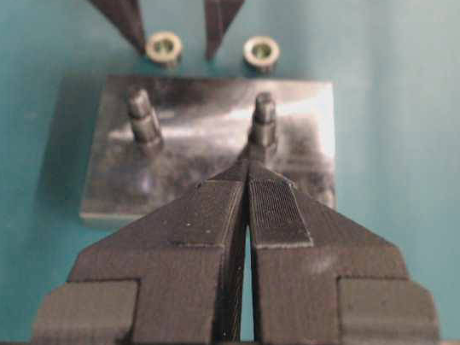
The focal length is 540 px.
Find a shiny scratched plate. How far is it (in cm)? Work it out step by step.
Position in the image: (204, 114)
Edges: (91, 152), (334, 152)
Size in pixels = 334 − 91 = 243 px
Physical size ≈ 14.9 cm
Depth = focal length × physical size ÷ size in pixels = 540 × 14.9 ÷ 243 = 33.1 cm
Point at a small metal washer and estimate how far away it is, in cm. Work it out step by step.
Position in the image: (261, 49)
Edges: (243, 54), (279, 54)
Size in pixels = 279 − 243 = 36 px
Physical size ≈ 2.5 cm
Depth = focal length × physical size ÷ size in pixels = 540 × 2.5 ÷ 36 = 37.5 cm
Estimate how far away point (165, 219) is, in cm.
10.2
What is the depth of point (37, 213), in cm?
33.5
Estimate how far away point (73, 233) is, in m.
0.330
